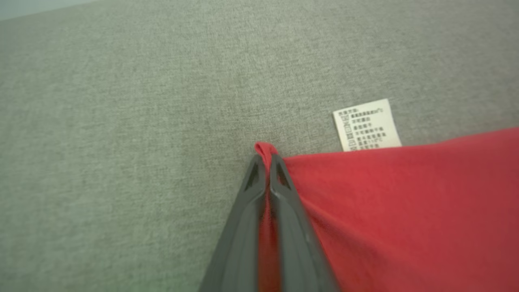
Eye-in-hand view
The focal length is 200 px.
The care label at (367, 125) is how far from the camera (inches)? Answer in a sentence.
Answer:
Along the camera's viewing axis, the care label at (367, 125) is 3.8 in out.
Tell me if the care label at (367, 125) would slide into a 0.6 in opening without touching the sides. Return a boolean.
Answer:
false
